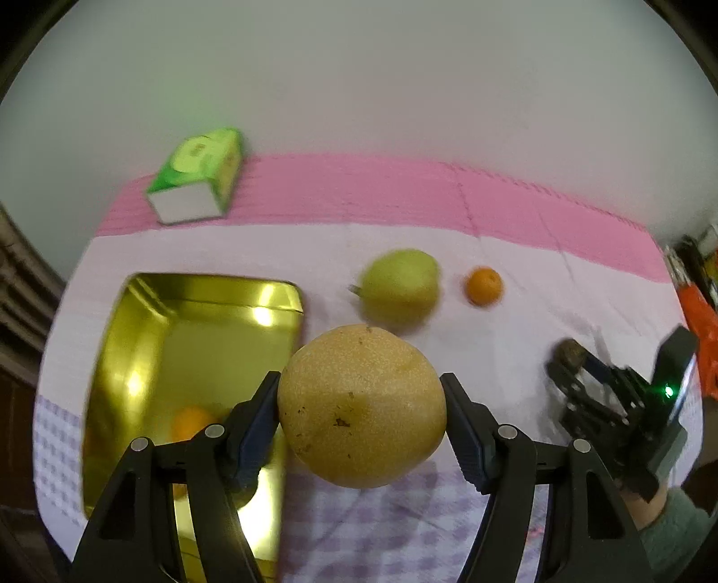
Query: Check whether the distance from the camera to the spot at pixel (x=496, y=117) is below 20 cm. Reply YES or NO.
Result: NO.
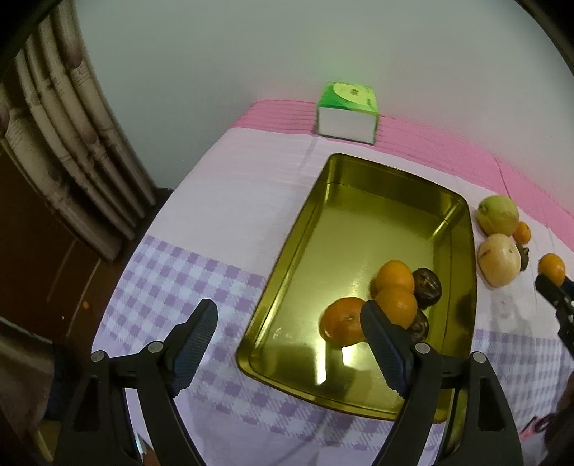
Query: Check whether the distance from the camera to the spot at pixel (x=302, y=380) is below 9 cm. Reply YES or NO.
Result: NO.
